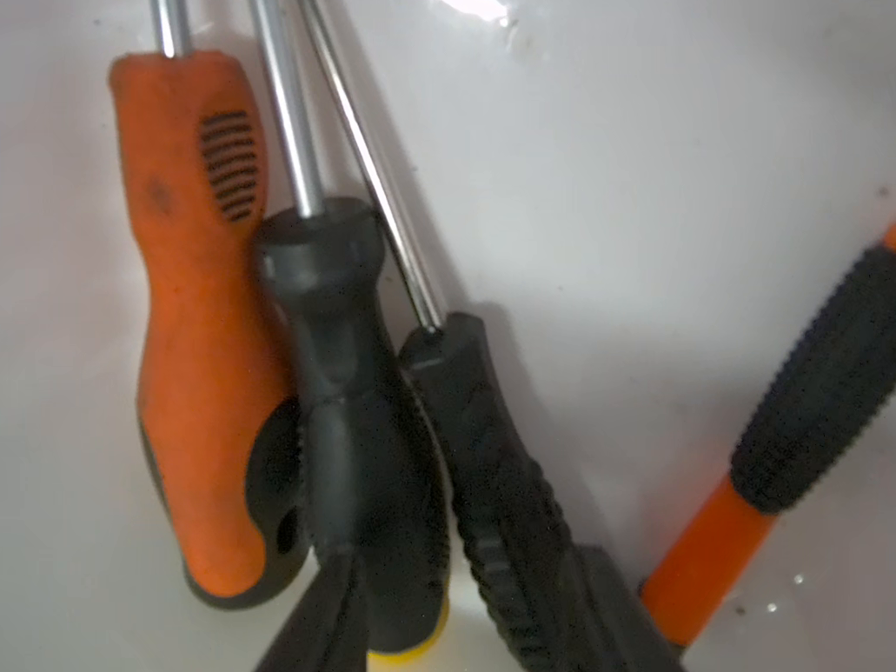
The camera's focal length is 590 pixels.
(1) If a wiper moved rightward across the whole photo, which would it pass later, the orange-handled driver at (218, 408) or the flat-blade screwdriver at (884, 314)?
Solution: the flat-blade screwdriver
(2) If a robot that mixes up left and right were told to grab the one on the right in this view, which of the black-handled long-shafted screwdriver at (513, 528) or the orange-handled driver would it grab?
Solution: the orange-handled driver
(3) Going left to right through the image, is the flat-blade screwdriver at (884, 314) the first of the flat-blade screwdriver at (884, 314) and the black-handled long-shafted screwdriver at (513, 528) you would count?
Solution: no
